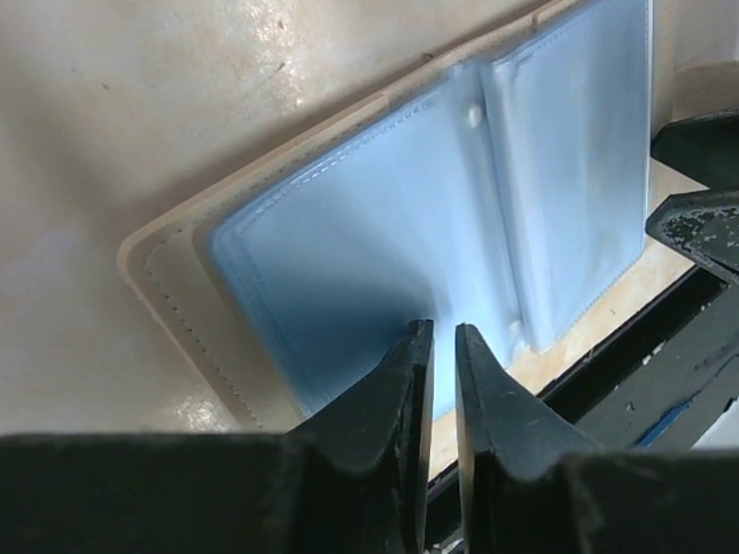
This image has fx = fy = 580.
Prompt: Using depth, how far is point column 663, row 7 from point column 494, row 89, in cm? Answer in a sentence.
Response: Between point column 663, row 7 and point column 494, row 89, the distance is 7.4cm.

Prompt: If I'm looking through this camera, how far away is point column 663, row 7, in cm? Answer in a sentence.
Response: Along the camera's viewing axis, point column 663, row 7 is 15.7cm out.

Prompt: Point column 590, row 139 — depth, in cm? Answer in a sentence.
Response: In camera coordinates, point column 590, row 139 has a depth of 15.3cm.

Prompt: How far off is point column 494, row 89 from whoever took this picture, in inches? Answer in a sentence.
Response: Point column 494, row 89 lies at roughly 5.1in from the camera.

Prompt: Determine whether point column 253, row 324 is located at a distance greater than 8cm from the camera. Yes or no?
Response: Yes

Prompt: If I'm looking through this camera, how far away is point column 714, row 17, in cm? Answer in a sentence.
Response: The depth of point column 714, row 17 is 17.4cm.

